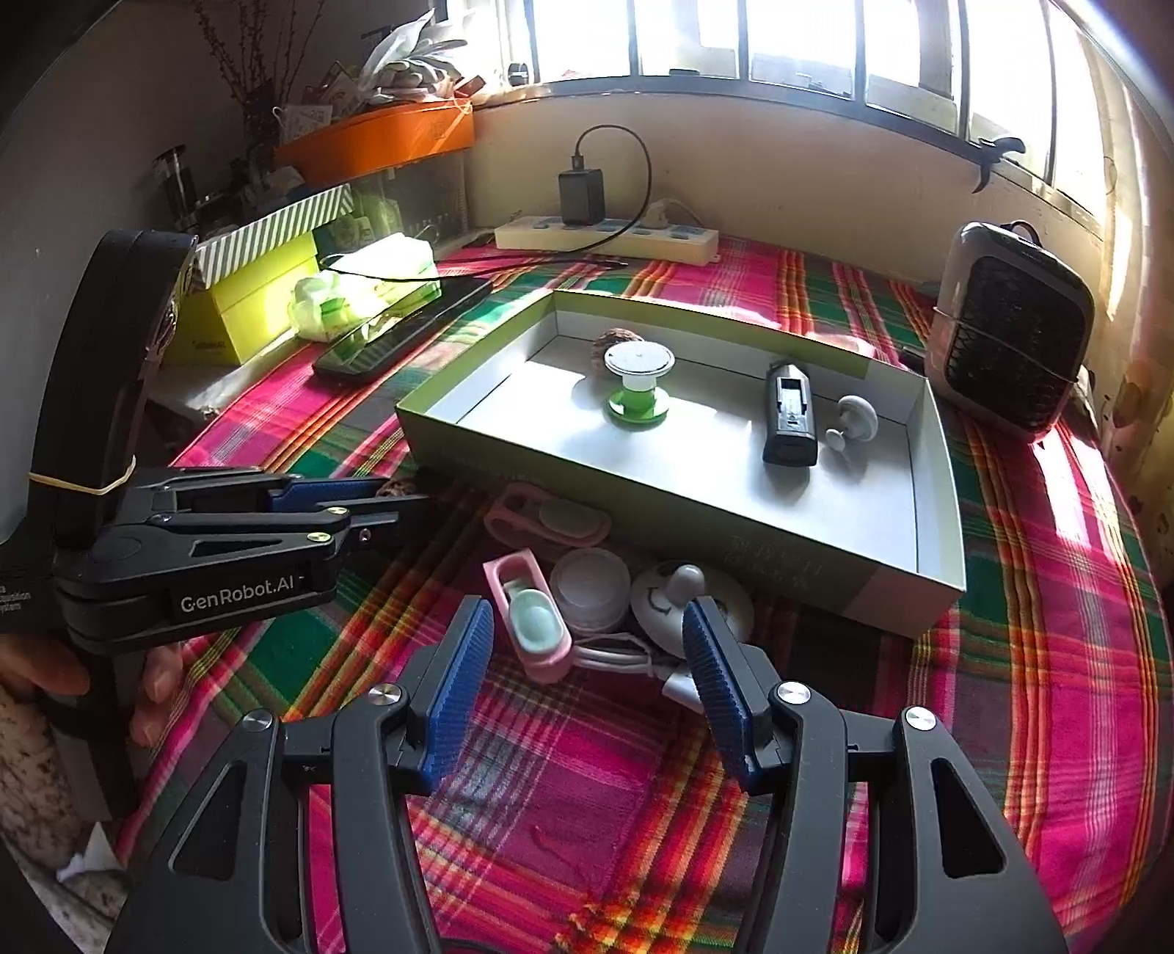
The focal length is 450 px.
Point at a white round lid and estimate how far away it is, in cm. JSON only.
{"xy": [591, 588], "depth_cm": 14.7}
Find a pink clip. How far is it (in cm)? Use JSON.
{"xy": [532, 621], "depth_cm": 13.4}
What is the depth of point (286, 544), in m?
0.099
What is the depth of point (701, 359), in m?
0.262
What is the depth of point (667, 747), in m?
0.123
